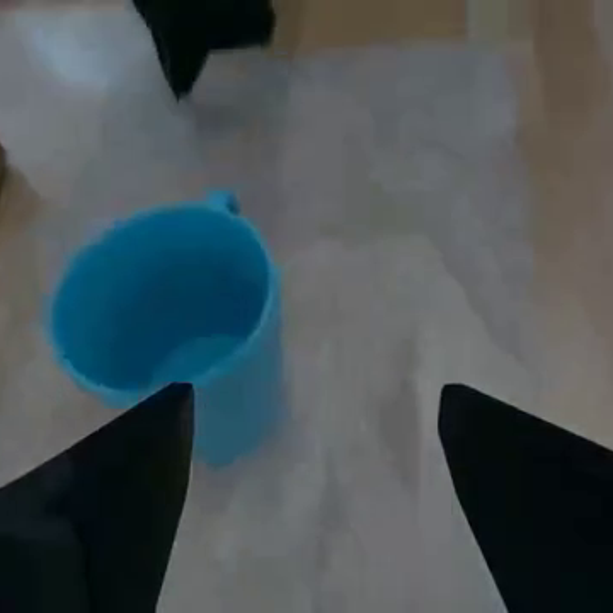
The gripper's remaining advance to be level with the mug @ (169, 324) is 164 millimetres.
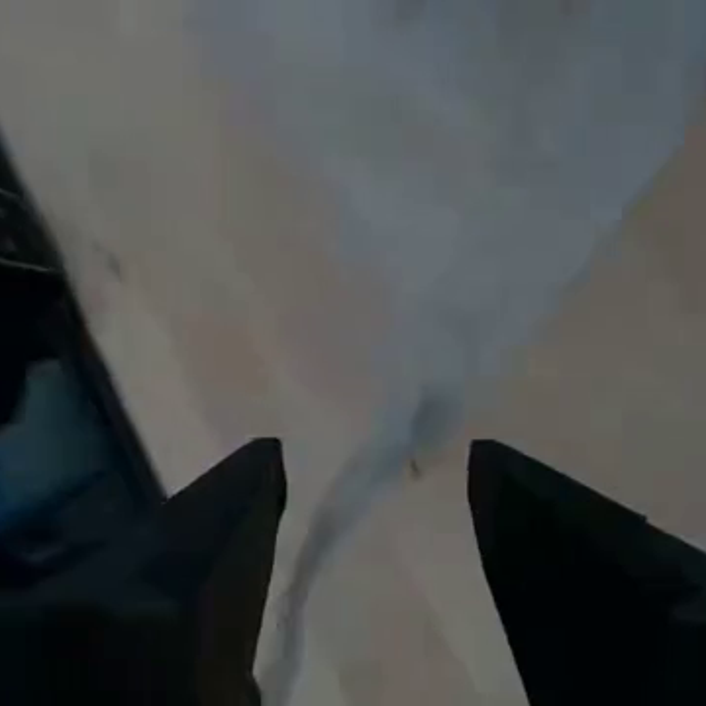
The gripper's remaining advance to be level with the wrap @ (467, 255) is 128 millimetres.
